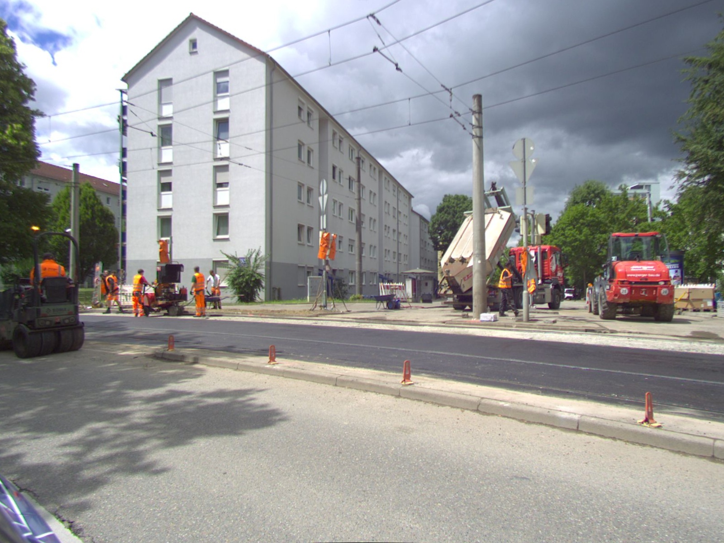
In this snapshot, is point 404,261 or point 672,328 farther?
point 404,261

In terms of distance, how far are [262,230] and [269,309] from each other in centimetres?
682

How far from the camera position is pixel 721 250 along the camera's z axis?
34616 mm

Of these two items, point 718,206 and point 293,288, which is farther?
point 718,206

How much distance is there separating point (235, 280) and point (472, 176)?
1385cm

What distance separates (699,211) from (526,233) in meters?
26.9

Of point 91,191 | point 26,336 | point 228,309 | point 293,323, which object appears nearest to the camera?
point 26,336

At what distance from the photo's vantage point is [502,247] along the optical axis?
18260mm

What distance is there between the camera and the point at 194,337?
1158 centimetres

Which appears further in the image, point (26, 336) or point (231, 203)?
point (231, 203)

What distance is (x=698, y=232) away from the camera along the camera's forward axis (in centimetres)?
3635

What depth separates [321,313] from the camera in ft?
54.7

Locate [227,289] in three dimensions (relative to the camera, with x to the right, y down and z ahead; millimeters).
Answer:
(-6858, 880, 23049)

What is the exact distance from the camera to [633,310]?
1651cm

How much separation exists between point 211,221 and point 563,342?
22.1 m

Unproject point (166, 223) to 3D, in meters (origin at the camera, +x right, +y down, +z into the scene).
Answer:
(-12.21, -2.92, 28.30)

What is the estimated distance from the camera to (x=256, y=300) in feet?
76.9

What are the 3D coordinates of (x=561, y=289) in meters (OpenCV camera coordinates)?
(9.91, 0.89, 22.39)

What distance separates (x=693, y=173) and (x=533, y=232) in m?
30.4

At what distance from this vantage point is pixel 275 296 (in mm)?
26404

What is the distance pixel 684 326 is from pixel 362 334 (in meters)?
8.56

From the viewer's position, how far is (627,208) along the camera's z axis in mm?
52057

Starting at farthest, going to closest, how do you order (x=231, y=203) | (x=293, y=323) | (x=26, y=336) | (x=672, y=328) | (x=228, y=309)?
(x=231, y=203), (x=228, y=309), (x=293, y=323), (x=672, y=328), (x=26, y=336)
